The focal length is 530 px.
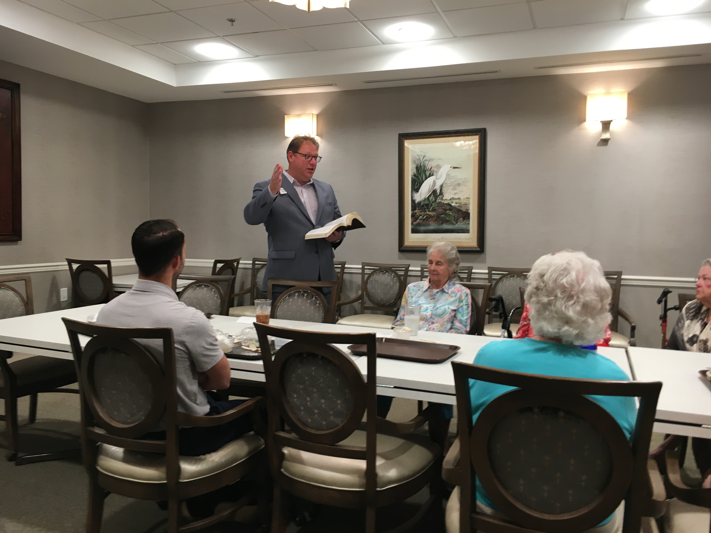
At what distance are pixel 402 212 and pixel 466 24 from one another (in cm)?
177

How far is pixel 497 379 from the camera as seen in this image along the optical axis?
121 cm

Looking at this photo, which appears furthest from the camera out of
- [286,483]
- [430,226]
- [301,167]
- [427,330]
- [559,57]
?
[430,226]

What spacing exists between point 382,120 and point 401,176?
1.93 ft

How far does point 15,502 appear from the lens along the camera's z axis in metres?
2.34

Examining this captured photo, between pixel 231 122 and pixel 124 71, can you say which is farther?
pixel 231 122

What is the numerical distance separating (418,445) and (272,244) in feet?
6.68

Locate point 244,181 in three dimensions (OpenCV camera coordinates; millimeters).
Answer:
(-1203, -921, 5734)

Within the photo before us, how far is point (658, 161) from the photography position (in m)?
4.42

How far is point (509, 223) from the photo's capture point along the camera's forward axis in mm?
4871

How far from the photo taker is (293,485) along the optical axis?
1723mm

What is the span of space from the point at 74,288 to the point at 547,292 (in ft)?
15.2

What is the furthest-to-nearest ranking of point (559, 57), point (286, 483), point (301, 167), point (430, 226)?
point (430, 226), point (559, 57), point (301, 167), point (286, 483)

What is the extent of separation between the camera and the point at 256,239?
5742 millimetres

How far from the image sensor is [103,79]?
16.6ft

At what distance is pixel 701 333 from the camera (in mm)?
2418

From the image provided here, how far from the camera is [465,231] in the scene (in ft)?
16.3

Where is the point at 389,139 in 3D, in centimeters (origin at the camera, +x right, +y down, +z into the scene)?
(33, -123, 517)

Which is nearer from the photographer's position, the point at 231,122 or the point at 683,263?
the point at 683,263

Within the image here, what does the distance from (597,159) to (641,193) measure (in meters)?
0.46

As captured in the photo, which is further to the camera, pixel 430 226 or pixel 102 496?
pixel 430 226

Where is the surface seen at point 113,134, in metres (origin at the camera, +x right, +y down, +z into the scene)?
(-2.59, -1.41, 5.67)

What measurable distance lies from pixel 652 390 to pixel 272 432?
44.5 inches
